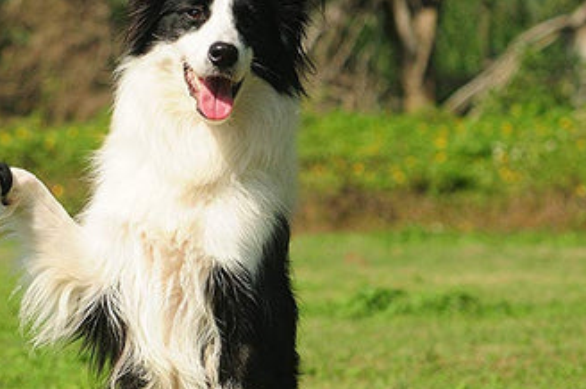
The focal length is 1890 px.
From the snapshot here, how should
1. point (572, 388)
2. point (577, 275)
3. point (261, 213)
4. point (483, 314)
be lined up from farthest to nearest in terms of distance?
point (577, 275)
point (483, 314)
point (572, 388)
point (261, 213)

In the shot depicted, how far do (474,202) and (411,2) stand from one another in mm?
9534

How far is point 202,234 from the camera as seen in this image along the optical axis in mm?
5189

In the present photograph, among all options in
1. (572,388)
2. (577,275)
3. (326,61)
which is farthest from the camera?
(326,61)

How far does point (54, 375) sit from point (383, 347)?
226cm

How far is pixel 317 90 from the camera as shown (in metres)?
27.4

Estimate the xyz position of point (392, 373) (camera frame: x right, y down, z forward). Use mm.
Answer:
(568, 1031, 10912)

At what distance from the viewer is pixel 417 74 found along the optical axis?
2892cm

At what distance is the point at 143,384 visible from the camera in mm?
5296

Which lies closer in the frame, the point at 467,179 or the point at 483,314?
the point at 483,314

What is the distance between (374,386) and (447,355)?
1239 millimetres

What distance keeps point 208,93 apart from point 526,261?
40.3 feet

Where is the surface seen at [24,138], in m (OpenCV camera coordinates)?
(-3.14, -0.66, 22.04)

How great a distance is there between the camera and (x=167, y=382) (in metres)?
5.26

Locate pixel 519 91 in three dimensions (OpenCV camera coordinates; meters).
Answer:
(3.22, -1.46, 27.34)

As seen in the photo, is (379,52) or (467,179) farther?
(379,52)

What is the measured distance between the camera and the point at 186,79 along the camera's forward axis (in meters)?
5.24

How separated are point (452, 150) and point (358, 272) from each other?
4823mm

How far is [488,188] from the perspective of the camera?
795 inches

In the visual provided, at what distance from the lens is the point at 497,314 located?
13.4 m

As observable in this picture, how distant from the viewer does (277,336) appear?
5.24m

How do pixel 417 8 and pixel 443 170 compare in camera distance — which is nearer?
pixel 443 170

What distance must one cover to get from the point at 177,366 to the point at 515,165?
15.6 m
